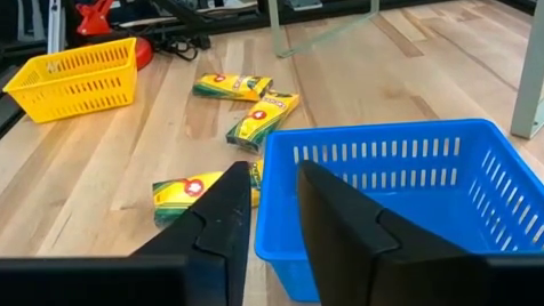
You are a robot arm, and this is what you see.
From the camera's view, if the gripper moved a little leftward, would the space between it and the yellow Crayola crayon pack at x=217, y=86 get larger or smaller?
smaller
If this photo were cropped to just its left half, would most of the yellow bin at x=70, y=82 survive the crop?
yes
